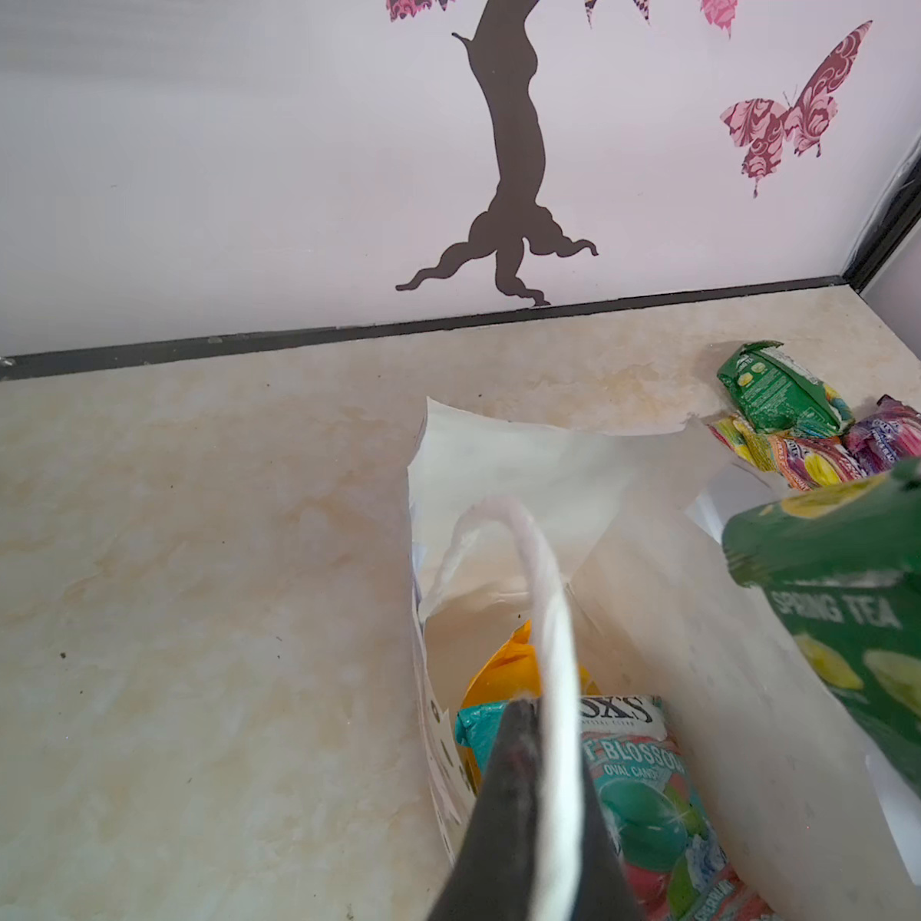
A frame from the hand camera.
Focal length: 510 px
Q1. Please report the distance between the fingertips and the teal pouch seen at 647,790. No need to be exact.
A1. Something like 191 mm.

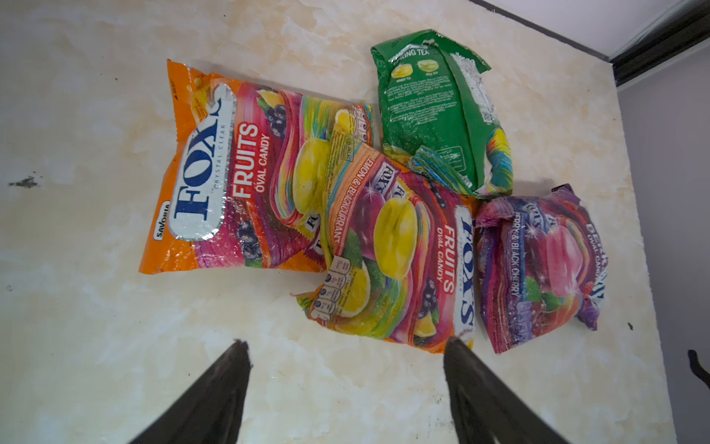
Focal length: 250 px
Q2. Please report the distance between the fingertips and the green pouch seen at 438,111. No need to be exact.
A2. Something like 187 mm.

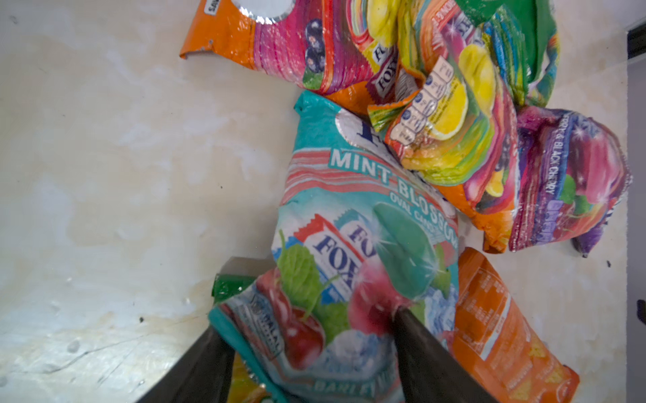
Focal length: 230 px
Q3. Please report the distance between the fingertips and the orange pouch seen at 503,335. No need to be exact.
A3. Something like 140 mm.

